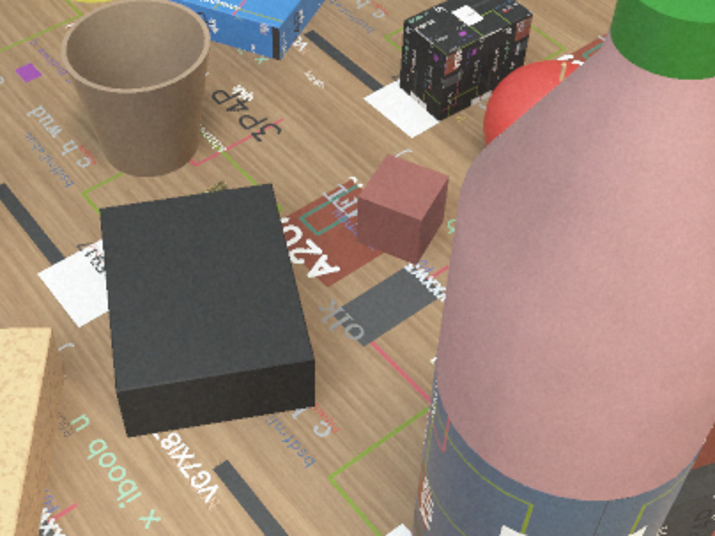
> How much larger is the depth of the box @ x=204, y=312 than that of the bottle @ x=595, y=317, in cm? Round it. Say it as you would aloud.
Twenty-four centimetres.
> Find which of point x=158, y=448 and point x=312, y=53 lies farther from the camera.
Point x=312, y=53.
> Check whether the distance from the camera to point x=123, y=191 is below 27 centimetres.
Nope.
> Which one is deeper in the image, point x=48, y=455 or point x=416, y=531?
Point x=48, y=455.
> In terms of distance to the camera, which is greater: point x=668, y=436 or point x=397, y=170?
Point x=397, y=170.
